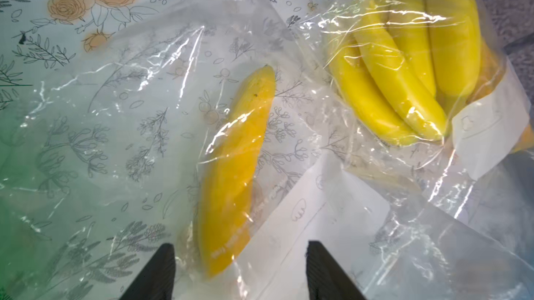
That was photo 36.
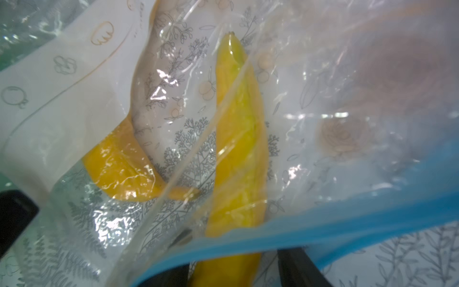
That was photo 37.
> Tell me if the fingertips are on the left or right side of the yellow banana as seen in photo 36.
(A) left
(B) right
(A)
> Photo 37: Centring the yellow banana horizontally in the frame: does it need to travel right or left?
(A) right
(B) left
(A)
